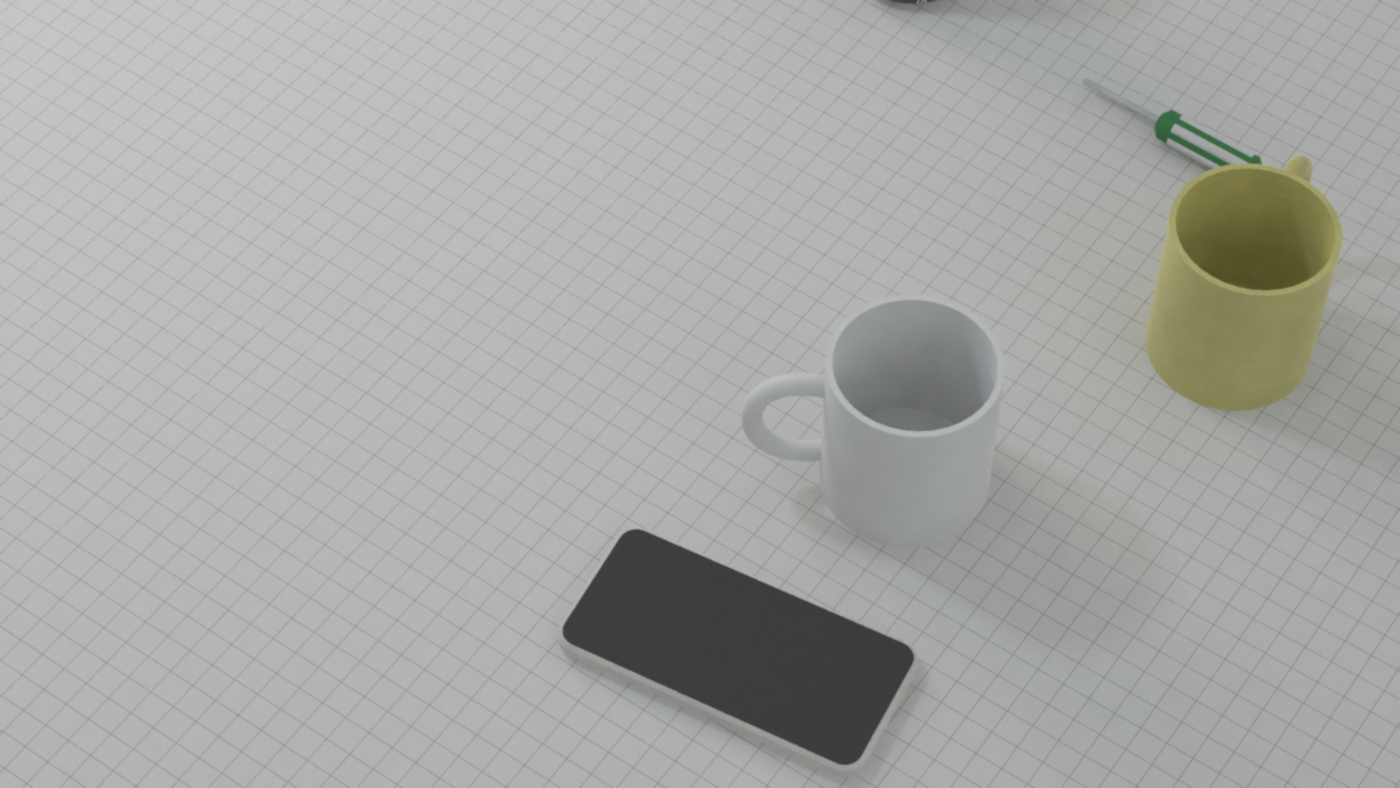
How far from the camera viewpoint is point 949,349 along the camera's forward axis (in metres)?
1.332

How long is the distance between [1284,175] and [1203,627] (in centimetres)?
21.5

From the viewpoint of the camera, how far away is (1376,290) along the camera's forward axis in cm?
142.5

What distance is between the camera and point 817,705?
127.4 centimetres

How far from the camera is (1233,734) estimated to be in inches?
50.23

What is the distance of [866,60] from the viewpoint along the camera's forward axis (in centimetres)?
151.6

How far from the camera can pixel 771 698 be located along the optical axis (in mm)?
1276

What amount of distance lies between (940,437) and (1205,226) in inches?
8.04

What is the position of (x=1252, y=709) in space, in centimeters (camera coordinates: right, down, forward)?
(24.2, 13.8, 128.3)

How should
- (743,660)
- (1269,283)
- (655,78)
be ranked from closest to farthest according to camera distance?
1. (743,660)
2. (1269,283)
3. (655,78)

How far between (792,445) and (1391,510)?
0.278 meters

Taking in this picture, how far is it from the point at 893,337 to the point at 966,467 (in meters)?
0.074

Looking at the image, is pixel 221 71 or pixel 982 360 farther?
pixel 221 71

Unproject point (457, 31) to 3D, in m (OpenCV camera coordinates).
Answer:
(-0.126, -0.189, 1.527)

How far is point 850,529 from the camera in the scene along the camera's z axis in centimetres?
133.9

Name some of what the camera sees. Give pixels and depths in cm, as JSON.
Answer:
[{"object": "screwdriver", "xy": [1186, 134], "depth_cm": 146.4}]

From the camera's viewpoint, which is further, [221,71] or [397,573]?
[221,71]

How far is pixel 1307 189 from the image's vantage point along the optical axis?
1351 millimetres
